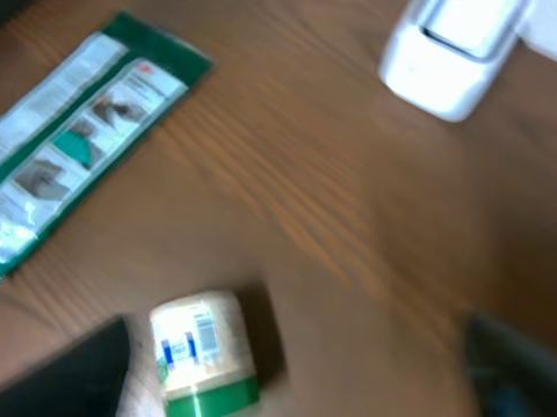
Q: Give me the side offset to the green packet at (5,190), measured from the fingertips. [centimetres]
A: Just about 26.8 centimetres left.
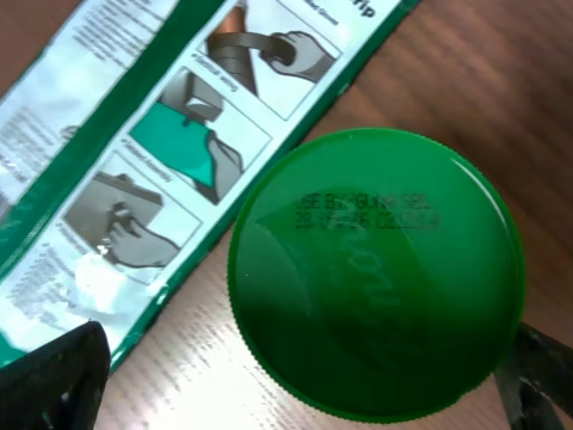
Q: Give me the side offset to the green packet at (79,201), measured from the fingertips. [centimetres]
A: Just about 9.6 centimetres left.
